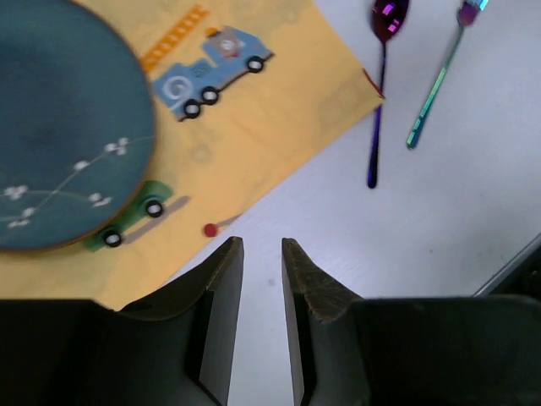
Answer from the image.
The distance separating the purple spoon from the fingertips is 30.6cm.
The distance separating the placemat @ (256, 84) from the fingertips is 21.9cm.
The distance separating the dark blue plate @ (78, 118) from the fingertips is 23.3cm.
